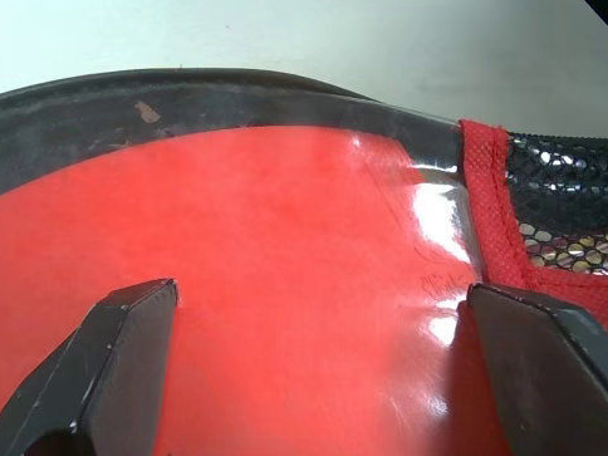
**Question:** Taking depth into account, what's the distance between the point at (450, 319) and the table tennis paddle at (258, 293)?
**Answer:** Approx. 42 mm.

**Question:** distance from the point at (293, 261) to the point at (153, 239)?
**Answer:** Approx. 33 mm.

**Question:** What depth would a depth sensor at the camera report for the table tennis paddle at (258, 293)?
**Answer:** Approx. 110 mm.

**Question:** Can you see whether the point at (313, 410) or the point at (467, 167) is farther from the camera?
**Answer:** The point at (467, 167).

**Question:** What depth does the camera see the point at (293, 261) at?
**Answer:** Approx. 115 mm.

